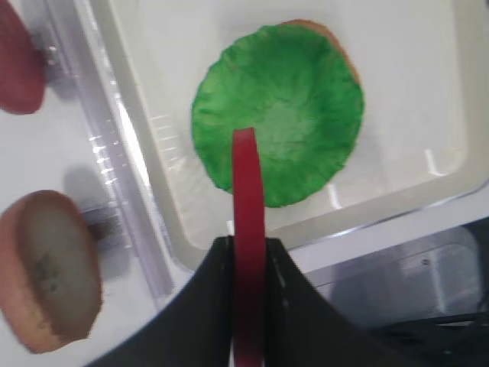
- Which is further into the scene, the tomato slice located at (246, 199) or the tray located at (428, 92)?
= tray
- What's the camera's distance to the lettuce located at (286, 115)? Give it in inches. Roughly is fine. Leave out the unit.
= 10
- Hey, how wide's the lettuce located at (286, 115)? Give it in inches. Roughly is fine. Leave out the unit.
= 5
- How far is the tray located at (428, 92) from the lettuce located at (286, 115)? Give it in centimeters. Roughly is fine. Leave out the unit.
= 11
